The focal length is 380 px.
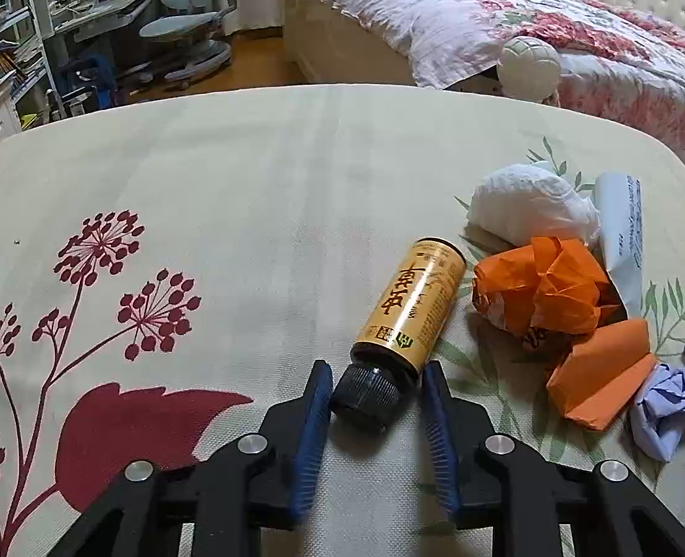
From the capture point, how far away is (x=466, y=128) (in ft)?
0.779

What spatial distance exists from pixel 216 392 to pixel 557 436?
0.121 meters

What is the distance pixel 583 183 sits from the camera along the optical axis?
0.666 feet

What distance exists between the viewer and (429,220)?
0.177 metres

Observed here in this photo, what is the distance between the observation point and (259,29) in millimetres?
2292

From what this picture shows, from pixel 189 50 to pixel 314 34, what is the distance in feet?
3.537

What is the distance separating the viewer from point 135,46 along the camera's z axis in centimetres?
193.1

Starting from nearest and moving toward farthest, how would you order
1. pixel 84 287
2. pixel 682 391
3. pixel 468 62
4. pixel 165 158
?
pixel 682 391 < pixel 84 287 < pixel 165 158 < pixel 468 62

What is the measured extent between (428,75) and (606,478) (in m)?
0.551

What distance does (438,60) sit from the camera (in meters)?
0.482

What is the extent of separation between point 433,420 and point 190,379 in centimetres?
8.7

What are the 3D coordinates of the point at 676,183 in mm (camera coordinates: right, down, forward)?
(273, -81, 219)

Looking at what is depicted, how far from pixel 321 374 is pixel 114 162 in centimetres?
21.8

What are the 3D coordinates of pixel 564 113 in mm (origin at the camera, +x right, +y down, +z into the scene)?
(189, -145, 269)

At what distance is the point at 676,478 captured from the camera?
0.091m

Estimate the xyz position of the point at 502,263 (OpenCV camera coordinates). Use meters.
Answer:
(0.050, -0.005, 0.111)

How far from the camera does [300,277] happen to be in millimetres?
157

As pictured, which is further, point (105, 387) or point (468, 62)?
point (468, 62)

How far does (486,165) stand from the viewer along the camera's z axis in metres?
0.209

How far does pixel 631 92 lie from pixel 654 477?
2.503 feet

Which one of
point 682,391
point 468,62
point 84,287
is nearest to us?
point 682,391

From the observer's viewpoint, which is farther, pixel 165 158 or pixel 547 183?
pixel 165 158

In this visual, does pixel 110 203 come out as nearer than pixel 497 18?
Yes
